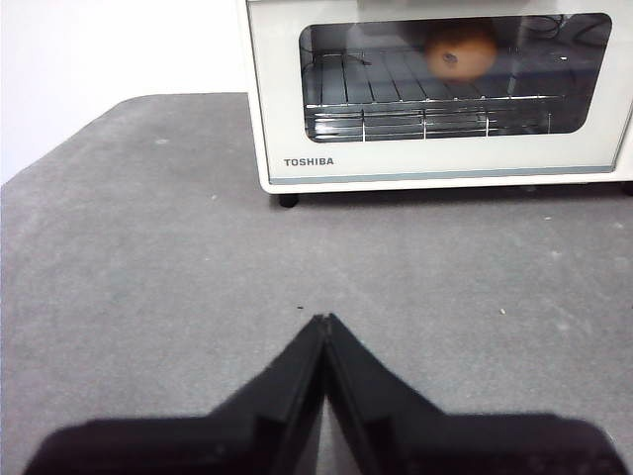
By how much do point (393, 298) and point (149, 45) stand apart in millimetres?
634

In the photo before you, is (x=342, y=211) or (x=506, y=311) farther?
(x=342, y=211)

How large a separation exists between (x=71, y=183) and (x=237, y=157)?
177mm

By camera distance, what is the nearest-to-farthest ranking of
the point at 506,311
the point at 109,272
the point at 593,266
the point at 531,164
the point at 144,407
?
the point at 144,407 < the point at 506,311 < the point at 593,266 < the point at 109,272 < the point at 531,164

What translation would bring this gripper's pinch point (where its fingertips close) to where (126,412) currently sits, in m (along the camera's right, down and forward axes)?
(-0.107, 0.064, 0.119)

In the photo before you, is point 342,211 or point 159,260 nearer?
point 159,260

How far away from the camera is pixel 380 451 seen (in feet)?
0.202

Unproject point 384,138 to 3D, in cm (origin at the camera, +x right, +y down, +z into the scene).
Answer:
(4.9, -8.2, 36.7)

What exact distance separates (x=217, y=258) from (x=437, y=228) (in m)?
0.183

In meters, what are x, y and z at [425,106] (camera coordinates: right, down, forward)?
(0.080, -0.103, 0.352)

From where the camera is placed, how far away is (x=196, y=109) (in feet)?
2.221

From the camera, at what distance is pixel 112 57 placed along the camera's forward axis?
2.416 feet

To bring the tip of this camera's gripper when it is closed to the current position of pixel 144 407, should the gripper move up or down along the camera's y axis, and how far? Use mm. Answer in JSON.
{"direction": "down", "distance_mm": 62}

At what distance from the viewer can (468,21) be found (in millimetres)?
317

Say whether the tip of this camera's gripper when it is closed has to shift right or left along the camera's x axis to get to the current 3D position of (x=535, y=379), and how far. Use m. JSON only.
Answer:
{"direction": "right", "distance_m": 0.115}

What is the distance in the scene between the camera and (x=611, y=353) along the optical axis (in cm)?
25.9

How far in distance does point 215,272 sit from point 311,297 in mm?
80

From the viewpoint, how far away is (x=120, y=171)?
0.501 metres

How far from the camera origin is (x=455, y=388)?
24.5cm

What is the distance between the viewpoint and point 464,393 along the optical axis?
0.243 metres

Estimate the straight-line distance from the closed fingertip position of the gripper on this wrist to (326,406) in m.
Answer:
0.020

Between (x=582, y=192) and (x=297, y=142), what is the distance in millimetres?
265

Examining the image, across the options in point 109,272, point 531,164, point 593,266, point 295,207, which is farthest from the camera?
point 295,207

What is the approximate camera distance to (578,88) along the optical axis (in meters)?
0.340

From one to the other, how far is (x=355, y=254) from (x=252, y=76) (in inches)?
6.15

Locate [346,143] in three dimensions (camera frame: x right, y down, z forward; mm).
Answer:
(19, -78, 371)

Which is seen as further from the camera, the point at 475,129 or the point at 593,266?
the point at 475,129
